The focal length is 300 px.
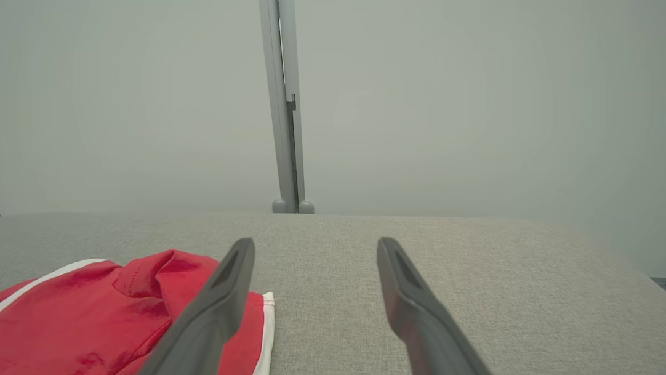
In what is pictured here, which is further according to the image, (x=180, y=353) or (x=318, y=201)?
(x=318, y=201)

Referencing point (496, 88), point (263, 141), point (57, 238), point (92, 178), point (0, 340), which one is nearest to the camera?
point (0, 340)

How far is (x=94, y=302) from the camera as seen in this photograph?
0.728 feet

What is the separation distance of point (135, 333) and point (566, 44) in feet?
2.633

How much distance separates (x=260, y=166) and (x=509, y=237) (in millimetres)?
571

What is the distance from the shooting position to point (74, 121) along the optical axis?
0.755 metres

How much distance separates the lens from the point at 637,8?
0.576m

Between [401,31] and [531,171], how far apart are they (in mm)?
418

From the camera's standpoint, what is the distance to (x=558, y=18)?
1.965 ft

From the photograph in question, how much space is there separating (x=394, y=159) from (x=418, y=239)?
14.11 inches

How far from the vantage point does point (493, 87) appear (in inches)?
25.81

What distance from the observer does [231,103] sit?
2.368 feet

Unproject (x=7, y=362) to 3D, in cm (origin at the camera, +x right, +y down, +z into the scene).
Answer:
(-22.5, 12.0, 17.3)

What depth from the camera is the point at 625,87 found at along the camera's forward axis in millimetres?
627

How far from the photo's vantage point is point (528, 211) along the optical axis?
2.453 feet

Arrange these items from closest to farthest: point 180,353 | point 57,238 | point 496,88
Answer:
point 180,353, point 57,238, point 496,88

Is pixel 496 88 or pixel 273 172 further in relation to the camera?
pixel 273 172

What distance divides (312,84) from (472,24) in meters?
0.327

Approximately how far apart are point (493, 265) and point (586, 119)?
0.505 metres

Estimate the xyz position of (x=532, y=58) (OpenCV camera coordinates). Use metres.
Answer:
(0.382, -0.246, 0.629)

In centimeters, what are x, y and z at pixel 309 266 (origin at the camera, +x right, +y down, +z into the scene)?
(-2.6, 9.0, 33.8)

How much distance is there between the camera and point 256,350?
0.724 feet

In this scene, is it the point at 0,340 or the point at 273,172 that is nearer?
the point at 0,340
